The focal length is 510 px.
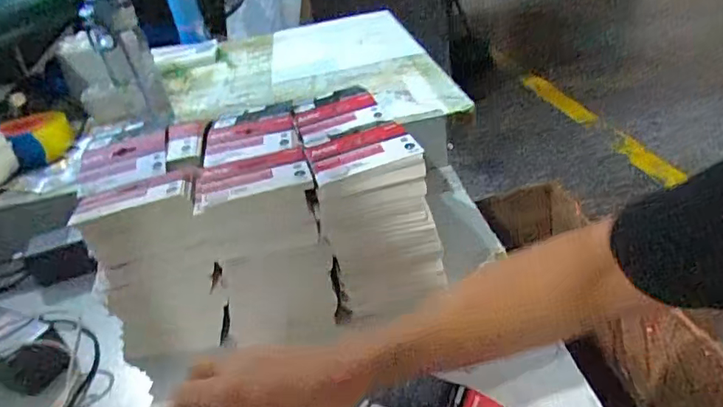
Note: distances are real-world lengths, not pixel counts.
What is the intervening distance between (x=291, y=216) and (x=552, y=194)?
53.4 cm

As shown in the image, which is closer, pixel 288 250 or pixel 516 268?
pixel 516 268

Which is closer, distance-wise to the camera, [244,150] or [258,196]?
[258,196]

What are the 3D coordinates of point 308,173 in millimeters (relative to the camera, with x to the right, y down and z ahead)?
(-49, -27, 476)

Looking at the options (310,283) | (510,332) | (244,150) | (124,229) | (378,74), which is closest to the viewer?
(510,332)

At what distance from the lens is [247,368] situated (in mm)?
322

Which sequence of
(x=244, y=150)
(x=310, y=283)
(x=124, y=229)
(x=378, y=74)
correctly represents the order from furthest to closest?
1. (x=378, y=74)
2. (x=244, y=150)
3. (x=310, y=283)
4. (x=124, y=229)

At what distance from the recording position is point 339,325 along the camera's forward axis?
1.685ft

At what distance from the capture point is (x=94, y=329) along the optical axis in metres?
0.558

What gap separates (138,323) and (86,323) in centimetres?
12.6

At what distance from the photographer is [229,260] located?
47.5cm

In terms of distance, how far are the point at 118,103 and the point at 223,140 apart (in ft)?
1.457

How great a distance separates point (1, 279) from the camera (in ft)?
2.144

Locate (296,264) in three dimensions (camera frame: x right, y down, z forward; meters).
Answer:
(-0.062, 0.058, 0.486)

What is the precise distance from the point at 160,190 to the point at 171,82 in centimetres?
80.1

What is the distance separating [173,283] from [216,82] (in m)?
0.710

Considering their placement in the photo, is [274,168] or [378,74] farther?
[378,74]

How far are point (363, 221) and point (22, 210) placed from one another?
0.502 m

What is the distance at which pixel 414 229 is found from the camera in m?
0.486

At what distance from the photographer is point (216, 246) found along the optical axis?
0.467 m

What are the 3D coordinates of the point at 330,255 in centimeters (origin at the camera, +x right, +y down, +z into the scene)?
(-2.9, 4.9, 48.4)

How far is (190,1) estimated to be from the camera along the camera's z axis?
1352 mm

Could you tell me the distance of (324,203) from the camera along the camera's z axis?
18.55 inches
